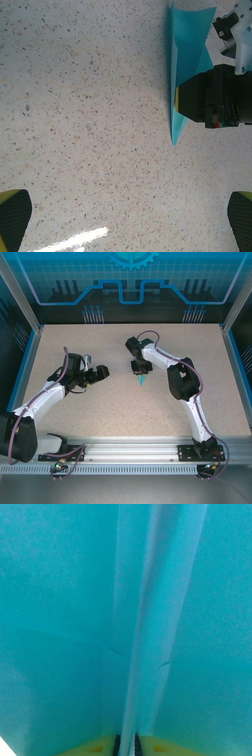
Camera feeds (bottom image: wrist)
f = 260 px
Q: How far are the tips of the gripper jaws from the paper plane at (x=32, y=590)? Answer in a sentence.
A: From the fingertips, the distance to the paper plane at (x=32, y=590) comes to 62 mm.
